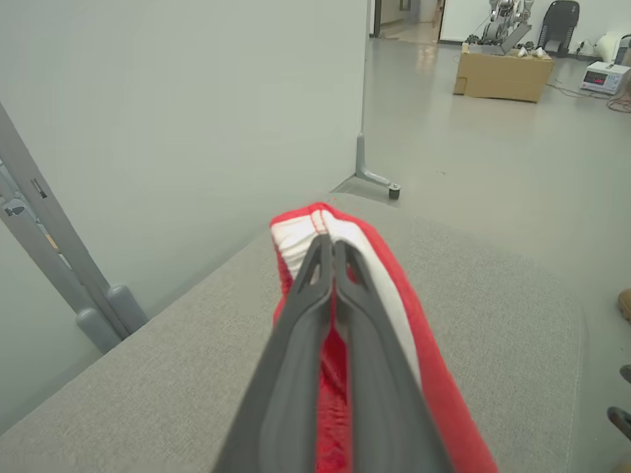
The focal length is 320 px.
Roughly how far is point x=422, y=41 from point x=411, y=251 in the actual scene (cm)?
approximately 410.3 cm
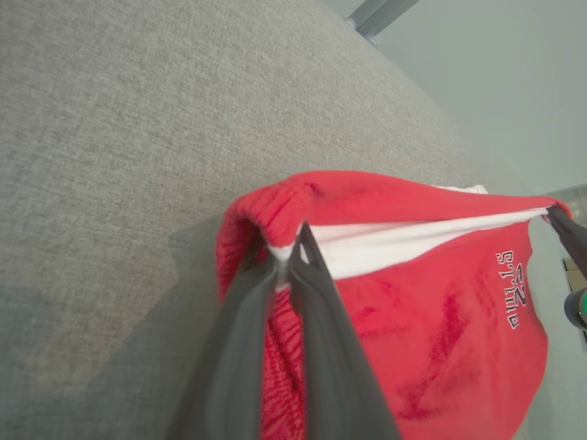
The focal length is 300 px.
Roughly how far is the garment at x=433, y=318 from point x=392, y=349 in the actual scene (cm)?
approximately 4.2 cm
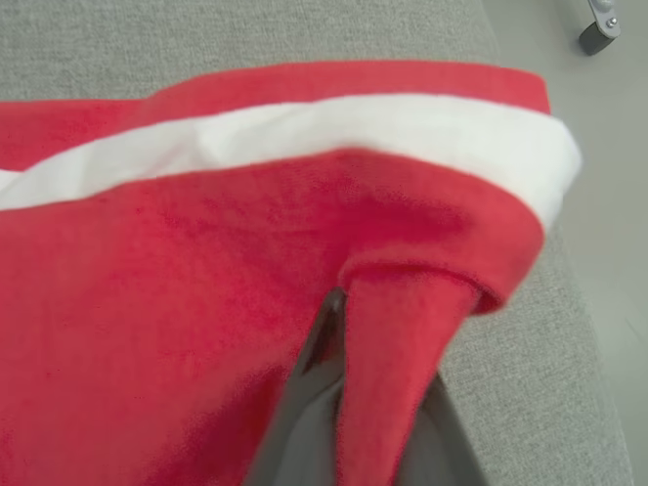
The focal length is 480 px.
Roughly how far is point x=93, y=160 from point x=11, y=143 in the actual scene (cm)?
approximately 2.5 cm
